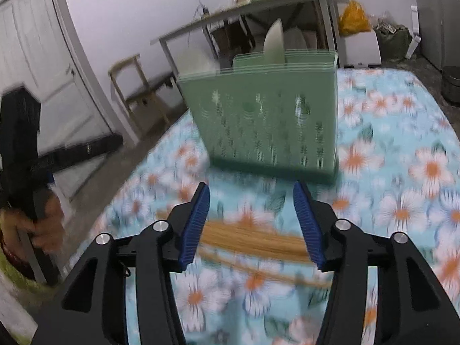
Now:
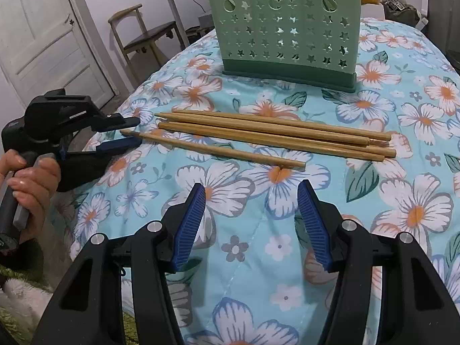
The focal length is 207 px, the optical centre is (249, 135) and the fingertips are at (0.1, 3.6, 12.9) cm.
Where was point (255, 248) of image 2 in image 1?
[235, 337]
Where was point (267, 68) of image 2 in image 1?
[249, 165]
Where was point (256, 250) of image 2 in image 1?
[235, 338]
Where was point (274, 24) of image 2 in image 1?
[250, 129]
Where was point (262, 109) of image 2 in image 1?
[242, 217]
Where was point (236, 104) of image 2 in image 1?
[220, 209]
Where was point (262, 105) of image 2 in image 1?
[243, 212]
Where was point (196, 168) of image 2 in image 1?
[190, 274]
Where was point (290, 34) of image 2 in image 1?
[266, 138]
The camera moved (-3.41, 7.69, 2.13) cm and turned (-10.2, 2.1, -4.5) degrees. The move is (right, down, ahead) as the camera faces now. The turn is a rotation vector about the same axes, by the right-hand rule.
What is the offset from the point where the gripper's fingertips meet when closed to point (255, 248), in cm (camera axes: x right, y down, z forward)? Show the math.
Match in image 1: (235, 337)
Lens distortion: too large to triangulate
Depth ~ 11.9 cm
Right of the camera ~ 0.4 cm
Down from the camera ~ 7.3 cm
Offset = (right, down, depth) - fingertips = (0.4, 7.3, 11.9) - (0.1, 3.6, 12.9) = (0.3, 3.7, -1.0) cm
Would the fingertips close on that exact spot? no
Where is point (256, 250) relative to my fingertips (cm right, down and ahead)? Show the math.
Match in image 1: (235, 338)
Lens distortion: too large to triangulate
Depth ~ 11.8 cm
Right of the camera ~ 0.5 cm
Down from the camera ~ 7.4 cm
Offset = (right, down, depth) - fingertips = (0.5, 7.4, 11.8) - (0.1, 3.6, 12.9) = (0.4, 3.8, -1.1) cm
Would the fingertips close on that exact spot? no
